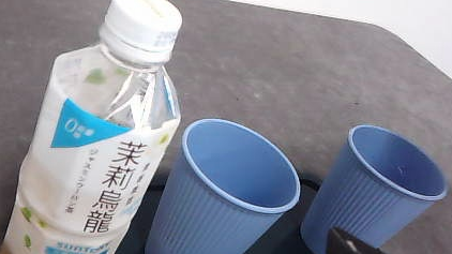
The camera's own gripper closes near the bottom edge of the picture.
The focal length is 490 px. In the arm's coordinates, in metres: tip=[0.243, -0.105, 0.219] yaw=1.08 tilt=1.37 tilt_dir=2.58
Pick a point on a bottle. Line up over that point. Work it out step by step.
Bottle: at (109, 116)
Where the gripper would land: below the picture
Offset right in the picture: about -0.016 m
Offset up in the picture: about 0.083 m
Picture right, in the arm's axes = (cos(yaw), sin(yaw)) = (cos(1.08), sin(1.08)) = (0.471, 0.882)
Picture up, in the arm's axes = (-sin(yaw), cos(yaw)) = (-0.882, 0.471)
Move = offset right * picture right + offset up * picture up = -0.016 * (0.471, 0.882) + 0.083 * (-0.882, 0.471) = (-0.081, 0.025) m
Goal = tip + move = (0.243, -0.105) + (-0.081, 0.025) = (0.162, -0.080) m
Length of the move = sqrt((-0.081)^2 + 0.025^2) = 0.085 m
Lined up to begin with (within 0.02 m)? 0.085 >= 0.02, so no
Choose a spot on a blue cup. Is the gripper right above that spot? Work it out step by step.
Blue cup: at (232, 183)
Where the gripper would land: below the picture
Offset right in the picture: about 0.095 m
Offset up in the picture: about 0.195 m
Picture right, in the arm's axes = (cos(yaw), sin(yaw)) = (cos(1.08), sin(1.08)) = (0.471, 0.882)
Picture up, in the arm's axes = (-sin(yaw), cos(yaw)) = (-0.882, 0.471)
Move = offset right * picture right + offset up * picture up = 0.095 * (0.471, 0.882) + 0.195 * (-0.882, 0.471) = (-0.127, 0.176) m
Goal = tip + move = (0.243, -0.105) + (-0.127, 0.176) = (0.116, 0.071) m
Length of the move = sqrt((-0.127)^2 + 0.176^2) = 0.217 m
Lined up (within 0.02 m)? 0.217 >= 0.02, so no
